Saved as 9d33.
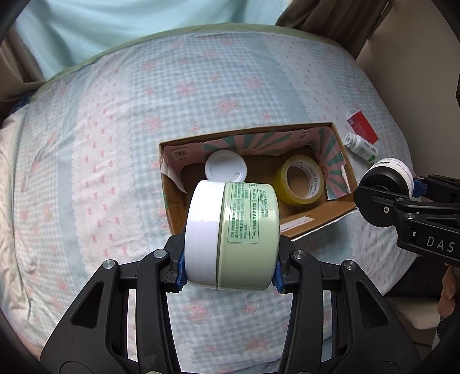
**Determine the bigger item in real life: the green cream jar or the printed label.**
green cream jar

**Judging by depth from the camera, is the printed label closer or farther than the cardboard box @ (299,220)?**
closer

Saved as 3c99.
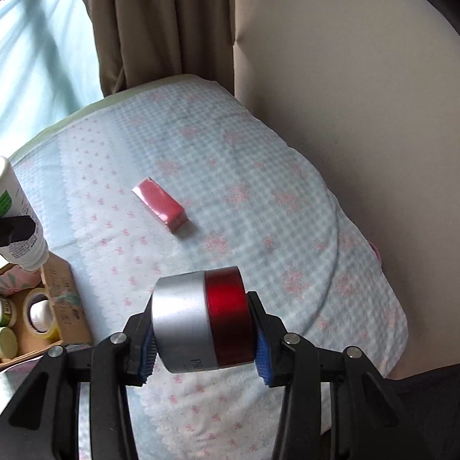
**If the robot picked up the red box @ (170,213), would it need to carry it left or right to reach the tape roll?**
left

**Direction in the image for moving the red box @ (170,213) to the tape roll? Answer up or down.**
down

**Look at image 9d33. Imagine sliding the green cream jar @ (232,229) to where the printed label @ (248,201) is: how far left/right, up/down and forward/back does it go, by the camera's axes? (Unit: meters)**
right 0.008; up 0.011; forward 0.009

